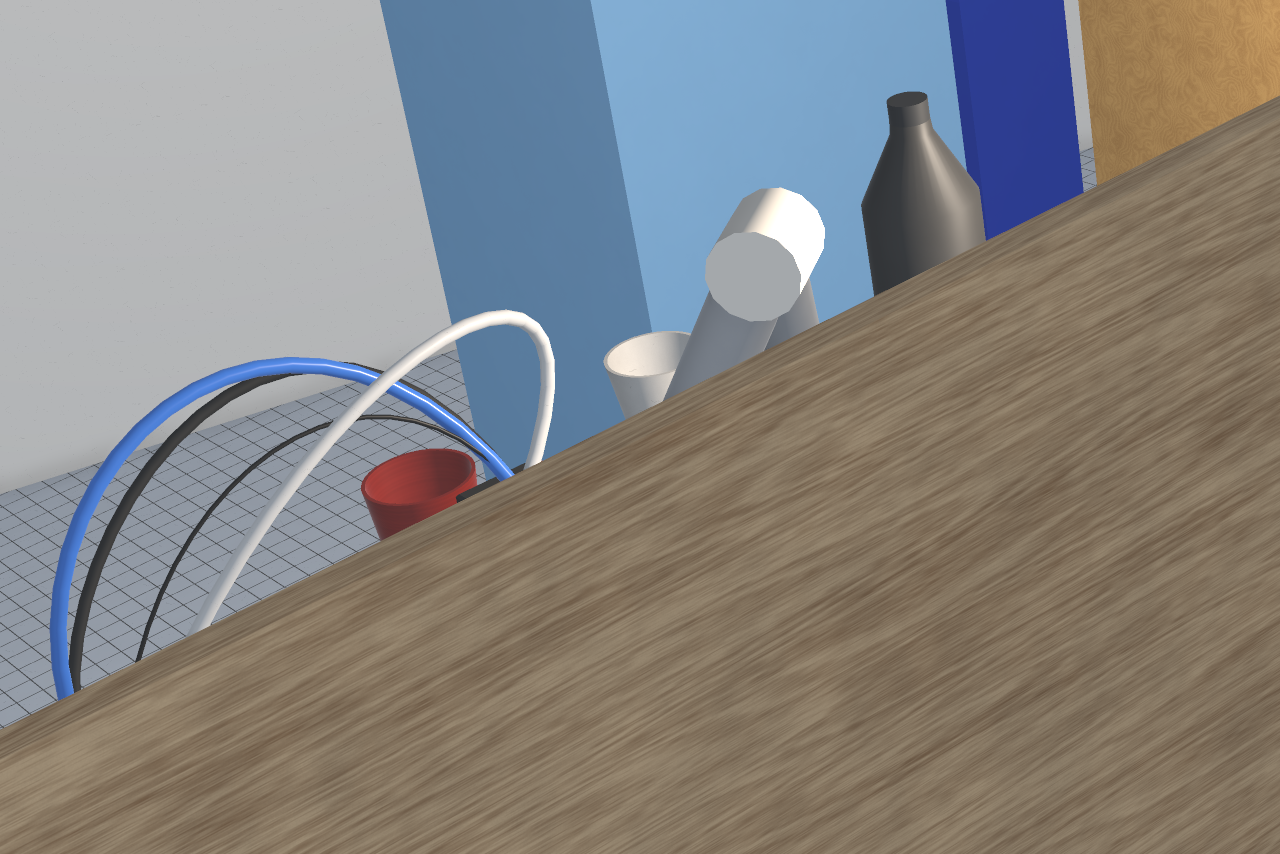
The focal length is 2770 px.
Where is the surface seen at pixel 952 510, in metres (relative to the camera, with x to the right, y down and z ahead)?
(0.148, 0.040, 1.314)

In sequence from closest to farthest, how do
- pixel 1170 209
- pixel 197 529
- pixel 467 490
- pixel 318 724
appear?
pixel 318 724
pixel 1170 209
pixel 197 529
pixel 467 490

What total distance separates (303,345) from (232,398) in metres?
2.681

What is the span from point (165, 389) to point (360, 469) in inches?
15.68

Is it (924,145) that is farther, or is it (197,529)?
(924,145)

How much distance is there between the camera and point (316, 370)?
73.76 inches

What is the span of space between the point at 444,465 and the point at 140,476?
29.4cm

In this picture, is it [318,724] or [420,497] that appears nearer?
[318,724]

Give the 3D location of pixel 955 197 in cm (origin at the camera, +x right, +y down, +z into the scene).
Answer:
(22.9, -16.7, 201.0)

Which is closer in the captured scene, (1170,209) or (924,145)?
(1170,209)

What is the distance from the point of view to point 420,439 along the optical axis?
14.326 feet

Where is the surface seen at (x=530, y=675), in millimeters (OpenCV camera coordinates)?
(-47, 106, 1185)

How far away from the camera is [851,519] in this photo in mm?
1275

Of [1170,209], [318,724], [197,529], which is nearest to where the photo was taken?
[318,724]

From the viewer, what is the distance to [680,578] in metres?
1.222

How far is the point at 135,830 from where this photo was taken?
42.74 inches

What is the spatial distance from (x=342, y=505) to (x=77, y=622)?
2.374m

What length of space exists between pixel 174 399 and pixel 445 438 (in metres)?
2.549

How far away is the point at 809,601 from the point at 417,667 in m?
0.213

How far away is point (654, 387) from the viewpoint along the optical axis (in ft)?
7.290

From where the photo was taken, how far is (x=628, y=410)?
225.0cm

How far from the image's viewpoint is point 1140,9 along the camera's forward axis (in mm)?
2458

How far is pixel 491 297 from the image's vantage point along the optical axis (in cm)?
363.9
